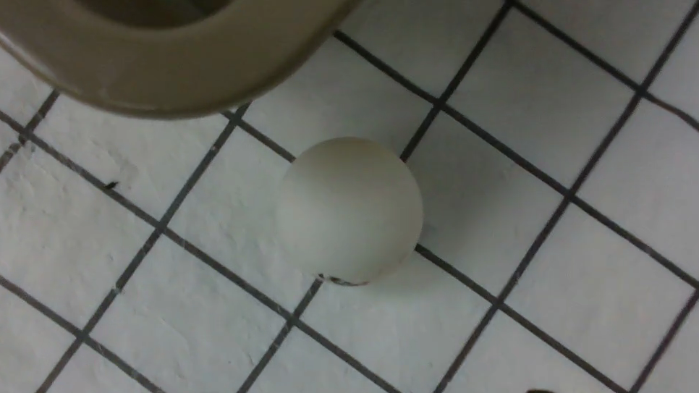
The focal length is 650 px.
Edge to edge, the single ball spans 40 mm.
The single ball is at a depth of 164 mm.
